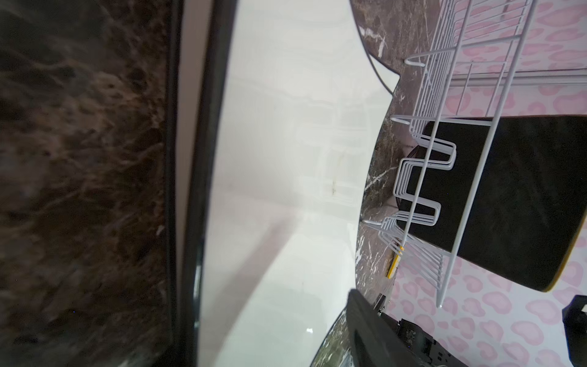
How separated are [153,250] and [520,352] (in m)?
1.167

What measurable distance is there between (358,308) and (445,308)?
104.4 cm

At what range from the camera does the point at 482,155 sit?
0.217m

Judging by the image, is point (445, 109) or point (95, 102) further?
point (445, 109)

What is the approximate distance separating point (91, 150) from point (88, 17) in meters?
0.038

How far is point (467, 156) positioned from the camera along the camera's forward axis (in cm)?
32.8

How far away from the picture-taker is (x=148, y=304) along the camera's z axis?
96 millimetres

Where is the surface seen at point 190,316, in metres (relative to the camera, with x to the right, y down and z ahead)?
(-0.050, 0.066, 0.109)

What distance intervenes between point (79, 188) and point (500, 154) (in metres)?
0.444

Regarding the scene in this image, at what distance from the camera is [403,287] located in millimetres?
908

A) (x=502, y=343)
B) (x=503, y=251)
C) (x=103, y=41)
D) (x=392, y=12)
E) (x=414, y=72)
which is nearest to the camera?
(x=103, y=41)

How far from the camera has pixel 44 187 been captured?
63 mm

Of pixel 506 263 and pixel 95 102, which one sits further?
pixel 506 263

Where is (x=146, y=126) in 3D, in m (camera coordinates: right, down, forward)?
(-0.054, -0.021, 0.079)

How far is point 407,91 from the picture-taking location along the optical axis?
13.37 inches

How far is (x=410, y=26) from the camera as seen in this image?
28.0 cm

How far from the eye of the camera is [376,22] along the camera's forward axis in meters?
0.202

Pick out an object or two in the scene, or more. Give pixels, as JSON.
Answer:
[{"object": "white square plate", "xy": [286, 159]}]
